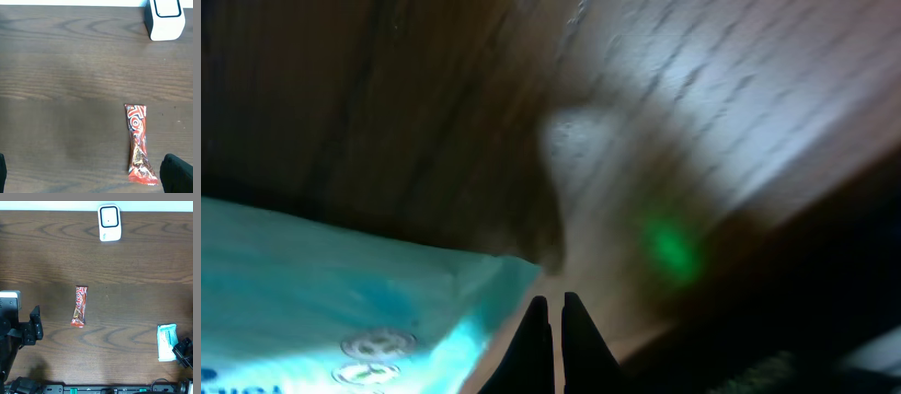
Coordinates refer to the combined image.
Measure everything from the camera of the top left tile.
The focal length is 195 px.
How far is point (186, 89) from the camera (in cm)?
47.8
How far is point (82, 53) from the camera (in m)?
0.529
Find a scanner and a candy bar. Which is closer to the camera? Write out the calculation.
Scanner: pixel (165, 15), depth ~ 51.2 cm
Candy bar: pixel (137, 144), depth ~ 38.3 cm
Depths: 38.3 < 51.2
Closer: candy bar
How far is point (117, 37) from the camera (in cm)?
56.1
